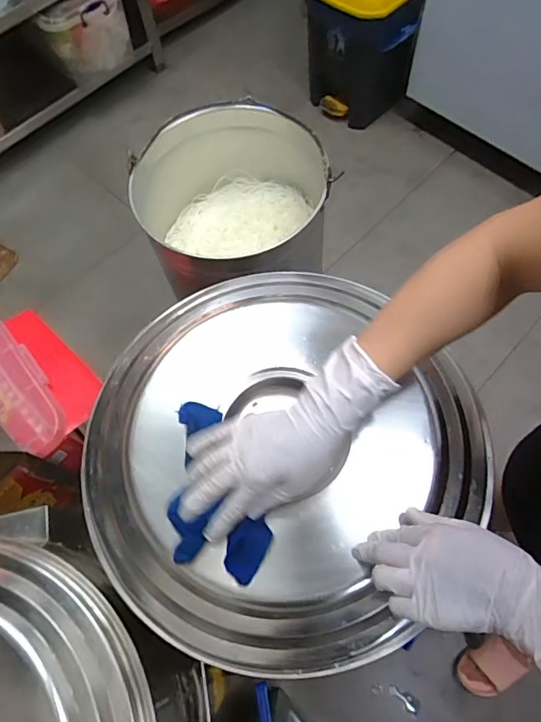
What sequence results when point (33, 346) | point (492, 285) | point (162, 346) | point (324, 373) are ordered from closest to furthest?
point (492, 285)
point (324, 373)
point (162, 346)
point (33, 346)

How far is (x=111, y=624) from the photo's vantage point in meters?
0.47

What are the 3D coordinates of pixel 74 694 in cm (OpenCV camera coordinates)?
(-17.3, 29.5, 42.5)

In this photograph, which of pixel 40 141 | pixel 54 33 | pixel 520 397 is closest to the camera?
pixel 520 397

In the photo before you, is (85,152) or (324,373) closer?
(324,373)

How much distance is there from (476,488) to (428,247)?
52.86 inches

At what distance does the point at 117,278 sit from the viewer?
164.5 centimetres

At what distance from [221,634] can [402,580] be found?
18.1 centimetres

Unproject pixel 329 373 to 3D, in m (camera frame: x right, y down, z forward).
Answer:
(0.053, 0.011, 0.430)

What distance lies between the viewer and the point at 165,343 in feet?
1.83

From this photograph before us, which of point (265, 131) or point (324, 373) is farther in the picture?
point (265, 131)

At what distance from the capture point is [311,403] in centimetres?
42.4

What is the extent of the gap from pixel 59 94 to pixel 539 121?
1.73 m

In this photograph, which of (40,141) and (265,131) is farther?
(40,141)

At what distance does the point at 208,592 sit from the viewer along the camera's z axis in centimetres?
44.8

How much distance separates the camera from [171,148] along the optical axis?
0.81 m

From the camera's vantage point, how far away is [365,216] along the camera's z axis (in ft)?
5.43

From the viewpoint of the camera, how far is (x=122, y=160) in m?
2.01

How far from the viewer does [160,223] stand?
93.1 cm

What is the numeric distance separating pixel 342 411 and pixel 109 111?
6.749 feet

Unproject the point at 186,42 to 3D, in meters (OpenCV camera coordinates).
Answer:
(-0.357, -1.352, 2.037)

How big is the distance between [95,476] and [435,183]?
1.53 m

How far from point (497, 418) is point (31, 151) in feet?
6.18
